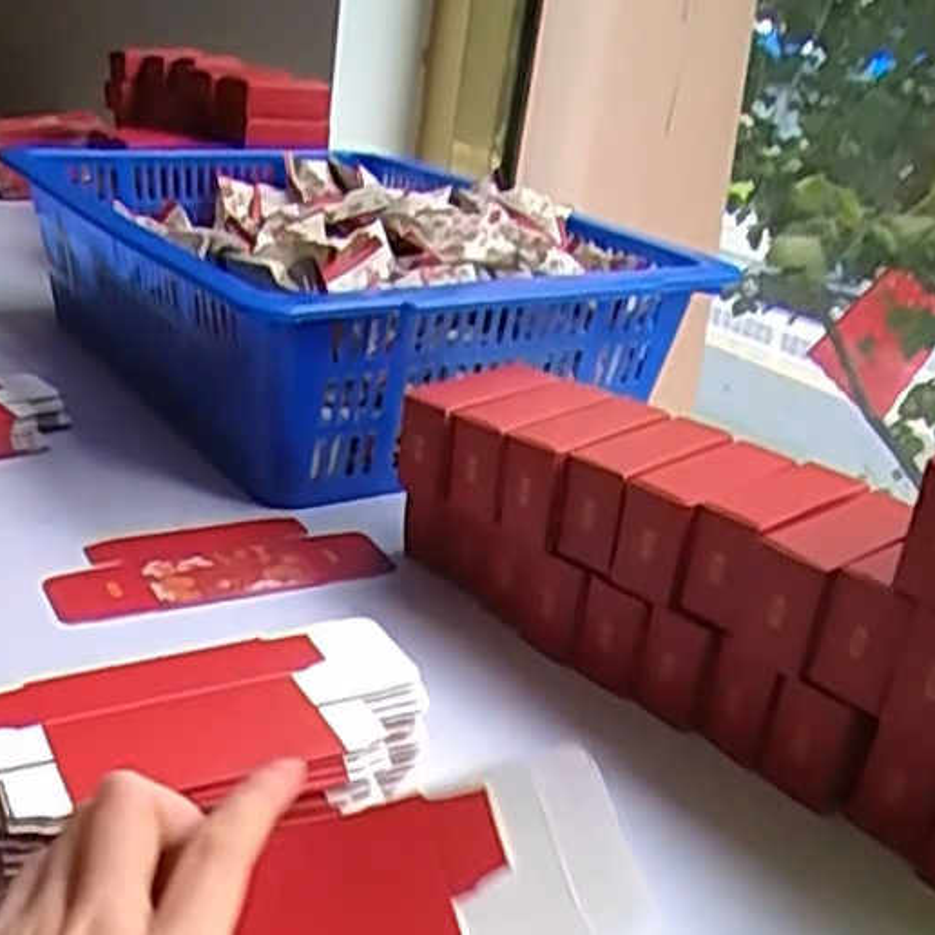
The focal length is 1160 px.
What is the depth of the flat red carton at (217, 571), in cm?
61.6
